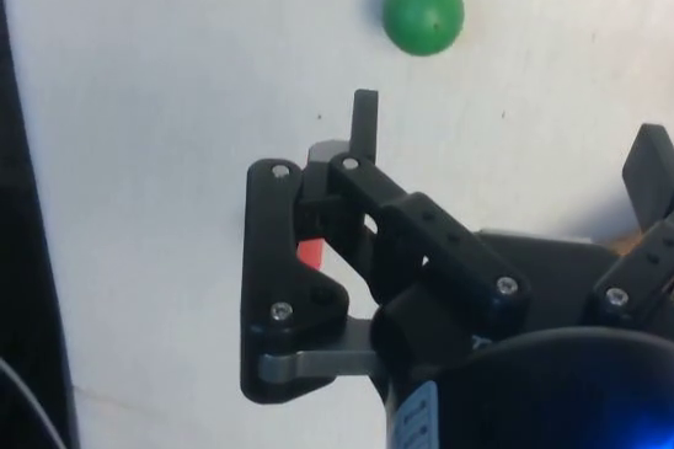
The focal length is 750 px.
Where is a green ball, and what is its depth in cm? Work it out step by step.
Location: (422, 5)
Edge pixels: (383, 11), (463, 11)
Size in the image = 463 - 383 = 80 px
Real size: about 4.1 cm
Distance = focal length * real size / size in the image = 750 * 4.1 / 80 = 38.4 cm
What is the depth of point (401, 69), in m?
0.445
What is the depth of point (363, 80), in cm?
44.9
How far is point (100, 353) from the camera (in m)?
0.617
